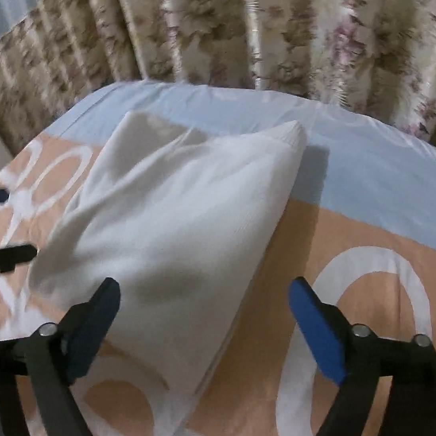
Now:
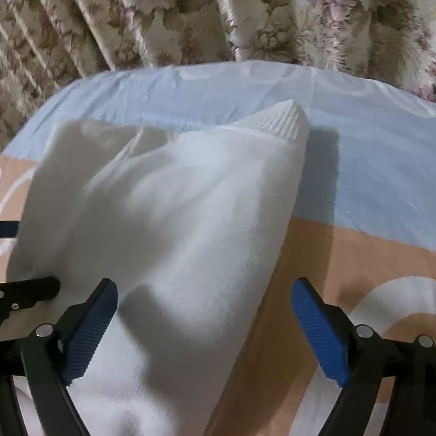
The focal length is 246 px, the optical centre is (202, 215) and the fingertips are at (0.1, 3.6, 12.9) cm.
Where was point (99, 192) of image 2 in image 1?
[150, 168]
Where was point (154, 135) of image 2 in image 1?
[198, 134]
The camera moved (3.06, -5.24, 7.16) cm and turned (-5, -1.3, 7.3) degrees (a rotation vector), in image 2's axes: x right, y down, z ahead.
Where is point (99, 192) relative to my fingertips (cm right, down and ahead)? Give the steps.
Same point in image 1: (150, 168)
Lens distortion: too large to triangulate
Estimated depth ≈ 16.3 cm
Right of the camera ≈ -7.2 cm
Down from the camera ≈ -1.6 cm
From the fingertips = (right, down, depth) - fingertips = (-7.2, -1.6, 16.3) - (0.1, 3.6, 12.9) = (-7.3, -5.2, 3.4) cm
Between the fingers? no
